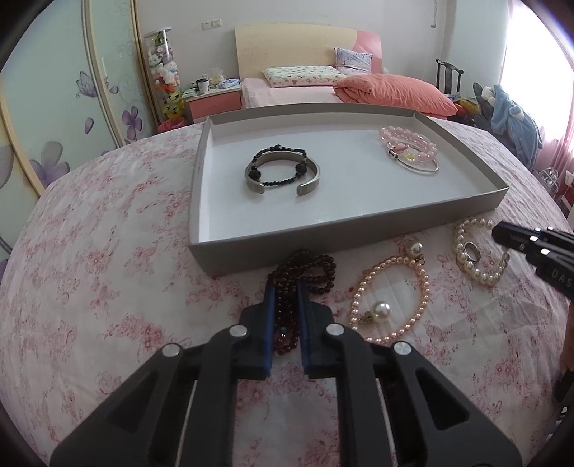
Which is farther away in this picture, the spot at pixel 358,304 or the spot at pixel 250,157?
The spot at pixel 250,157
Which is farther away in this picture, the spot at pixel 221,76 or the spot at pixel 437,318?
The spot at pixel 221,76
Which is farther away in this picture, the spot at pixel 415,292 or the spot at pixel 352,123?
The spot at pixel 352,123
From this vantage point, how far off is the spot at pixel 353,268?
139 millimeters
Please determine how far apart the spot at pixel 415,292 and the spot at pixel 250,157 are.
197 millimeters
